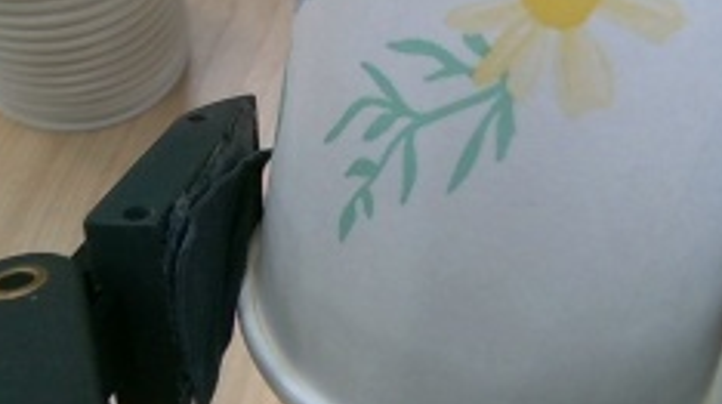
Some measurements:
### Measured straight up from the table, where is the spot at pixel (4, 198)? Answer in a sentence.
It's 0 mm up.

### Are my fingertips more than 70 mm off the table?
yep

